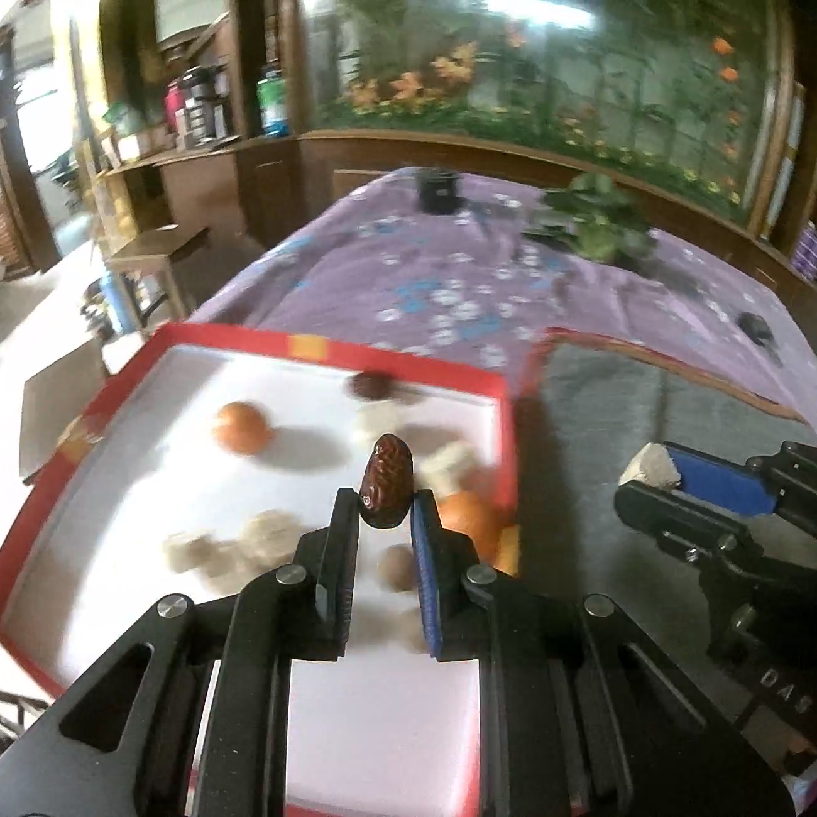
The estimated distance from the white-floored red tray at [73, 433] to the dark brown date at [386, 481] is 8 inches.
From where the picture was taken, the dark brown date is about 5 inches away.
